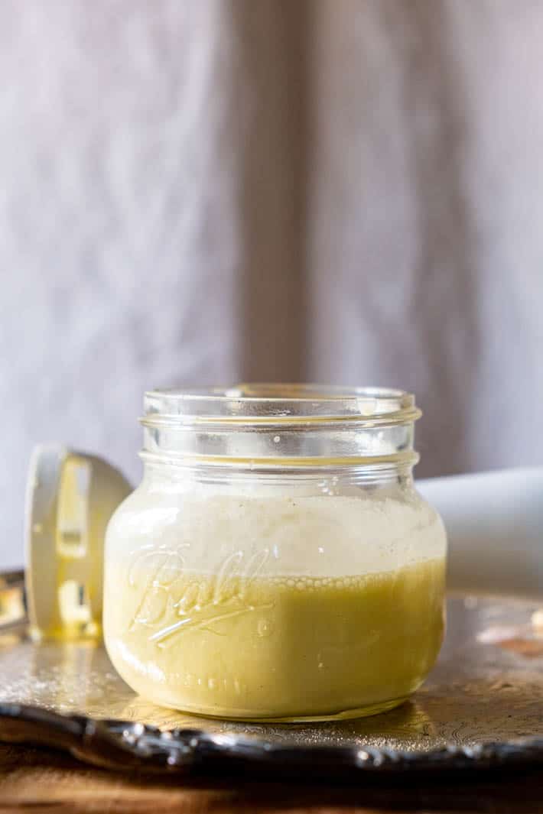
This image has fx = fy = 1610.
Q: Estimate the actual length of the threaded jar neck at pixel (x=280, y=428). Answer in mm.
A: 82 mm.
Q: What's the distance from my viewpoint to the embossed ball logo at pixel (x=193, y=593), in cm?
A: The camera is 47.1 cm from the embossed ball logo at pixel (x=193, y=593).
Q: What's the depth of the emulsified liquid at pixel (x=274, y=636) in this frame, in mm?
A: I'd say 464 mm.
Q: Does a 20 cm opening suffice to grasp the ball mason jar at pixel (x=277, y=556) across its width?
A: yep
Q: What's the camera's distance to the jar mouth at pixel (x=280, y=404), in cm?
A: Maybe 48.4 cm.
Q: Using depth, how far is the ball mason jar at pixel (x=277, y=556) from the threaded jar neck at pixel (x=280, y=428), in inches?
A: Close to 1.6 in.
